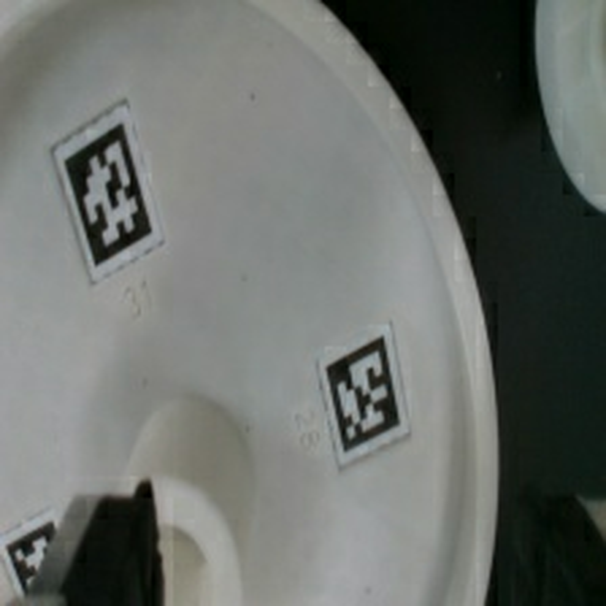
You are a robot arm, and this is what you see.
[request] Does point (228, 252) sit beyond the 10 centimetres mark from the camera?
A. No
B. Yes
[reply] B
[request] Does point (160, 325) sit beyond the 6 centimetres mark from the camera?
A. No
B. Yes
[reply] B
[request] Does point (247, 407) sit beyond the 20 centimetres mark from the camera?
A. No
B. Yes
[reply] A
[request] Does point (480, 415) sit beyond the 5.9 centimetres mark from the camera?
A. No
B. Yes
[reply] B
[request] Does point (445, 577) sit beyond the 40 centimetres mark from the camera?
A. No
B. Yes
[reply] A
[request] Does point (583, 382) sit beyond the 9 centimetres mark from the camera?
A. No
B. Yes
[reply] B
